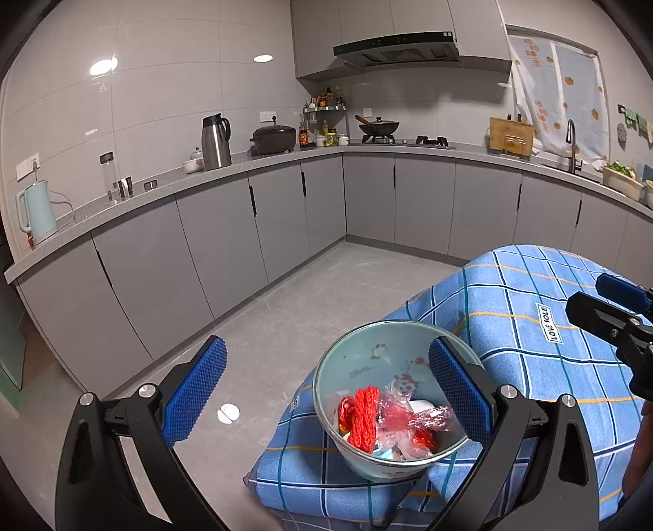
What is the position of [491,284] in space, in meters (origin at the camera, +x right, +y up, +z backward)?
(0.297, -0.028, -0.387)

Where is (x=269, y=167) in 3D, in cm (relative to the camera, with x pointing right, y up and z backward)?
(-30.4, 53.6, -123.5)

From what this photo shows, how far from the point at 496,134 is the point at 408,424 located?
1942 mm

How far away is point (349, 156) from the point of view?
1690 mm

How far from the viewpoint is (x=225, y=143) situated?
3.258 feet

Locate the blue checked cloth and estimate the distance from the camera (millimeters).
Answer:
(527, 351), 244 millimeters

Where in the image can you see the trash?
[392, 421]

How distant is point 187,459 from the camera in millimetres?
602

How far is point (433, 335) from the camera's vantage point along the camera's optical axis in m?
0.34

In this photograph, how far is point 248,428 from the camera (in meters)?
0.76

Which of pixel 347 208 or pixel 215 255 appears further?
pixel 347 208

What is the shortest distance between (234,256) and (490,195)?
1490 millimetres

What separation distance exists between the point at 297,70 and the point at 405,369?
2.40 metres

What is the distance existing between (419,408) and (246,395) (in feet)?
2.53

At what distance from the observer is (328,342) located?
1137 mm

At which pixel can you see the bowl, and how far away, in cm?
(359, 364), 38.3 cm

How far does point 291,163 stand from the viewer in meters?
1.35

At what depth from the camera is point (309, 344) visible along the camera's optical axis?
113.4 centimetres

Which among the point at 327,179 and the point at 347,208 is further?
the point at 347,208

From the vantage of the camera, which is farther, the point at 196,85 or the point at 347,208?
the point at 347,208
